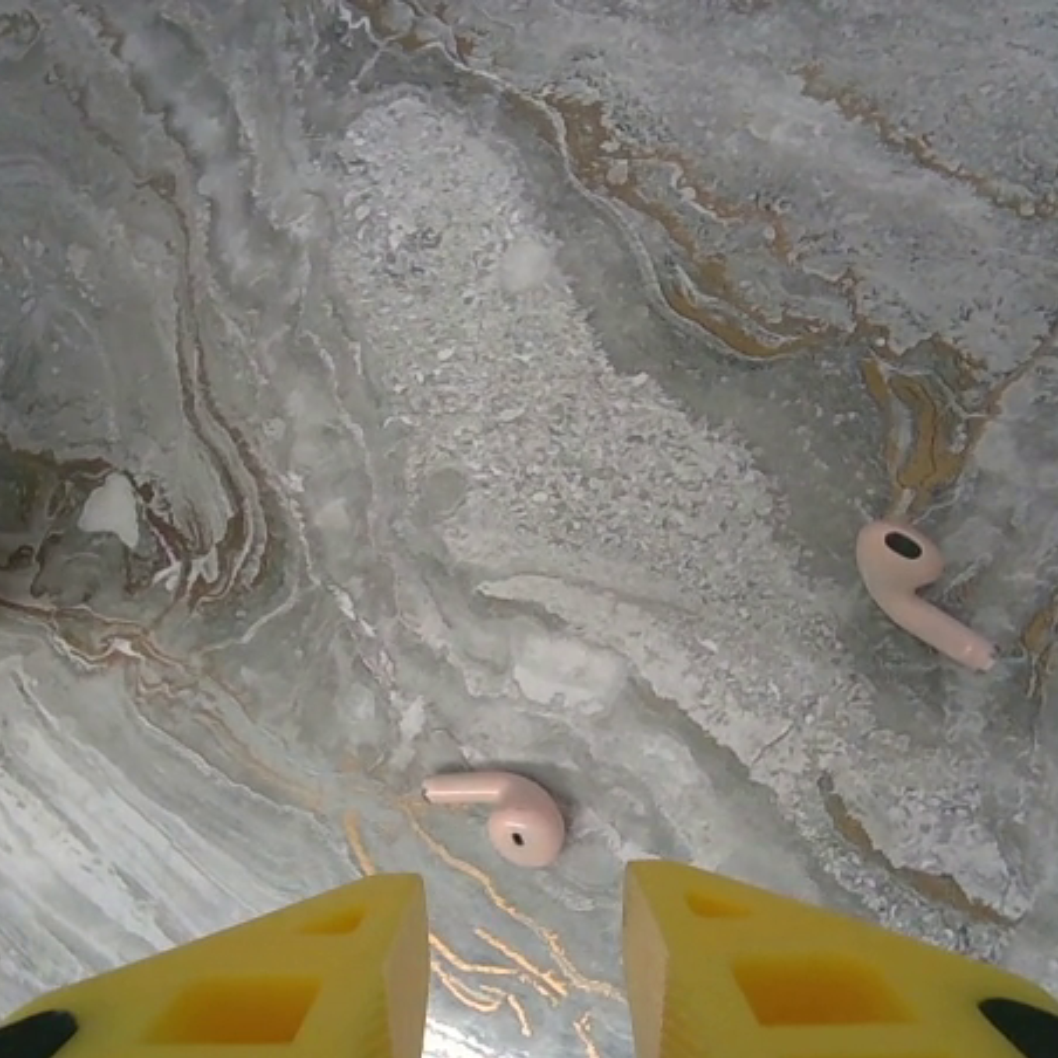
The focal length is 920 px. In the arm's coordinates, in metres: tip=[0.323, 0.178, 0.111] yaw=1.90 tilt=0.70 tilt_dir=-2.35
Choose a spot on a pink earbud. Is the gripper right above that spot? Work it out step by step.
Pink earbud: at (897, 560)
Going straight down, the gripper lands at: (691, 816)
Offset right in the picture ~ 0.041 m
Offset up in the picture ~ 0.045 m
Picture right, in the arm's axes = (cos(yaw), sin(yaw)) = (cos(1.90), sin(1.90)) = (-0.323, 0.946)
Picture up, in the arm's axes = (-sin(yaw), cos(yaw)) = (-0.946, -0.323)
Move = offset right * picture right + offset up * picture up = 0.041 * (-0.323, 0.946) + 0.045 * (-0.946, -0.323) = (-0.056, 0.024) m
New position = tip + move = (0.323, 0.178) + (-0.056, 0.024) = (0.267, 0.202) m
Length of the move = sqrt((-0.056)**2 + 0.024**2) = 0.061 m
Lined up (within 0.02 m)? 0.061 >= 0.02, so no
